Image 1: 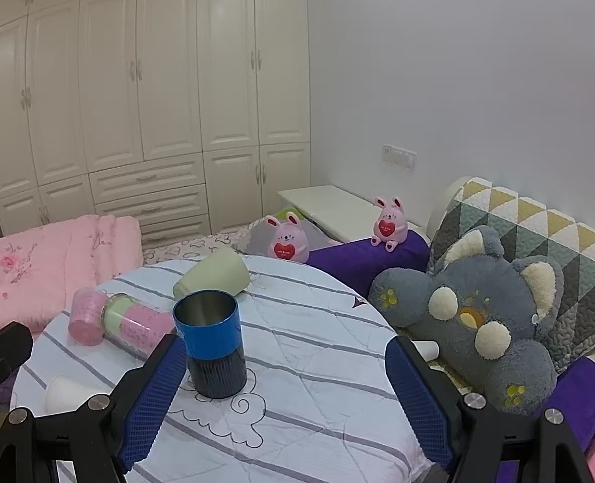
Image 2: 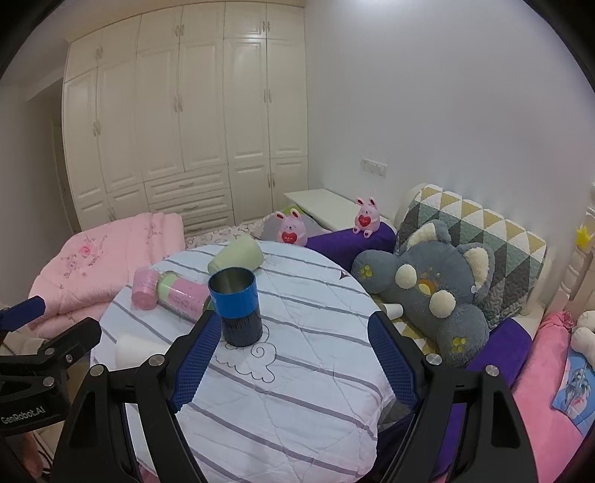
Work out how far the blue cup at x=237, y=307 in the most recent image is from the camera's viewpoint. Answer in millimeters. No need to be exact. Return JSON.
{"value_mm": 286}
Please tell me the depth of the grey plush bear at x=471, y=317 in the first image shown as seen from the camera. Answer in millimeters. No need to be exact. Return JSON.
{"value_mm": 681}
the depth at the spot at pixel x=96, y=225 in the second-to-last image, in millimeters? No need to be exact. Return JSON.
{"value_mm": 1307}
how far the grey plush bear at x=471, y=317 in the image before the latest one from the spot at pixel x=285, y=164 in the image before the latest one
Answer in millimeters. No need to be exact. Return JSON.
{"value_mm": 1801}
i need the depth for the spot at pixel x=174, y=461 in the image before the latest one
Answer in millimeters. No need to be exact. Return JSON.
{"value_mm": 226}
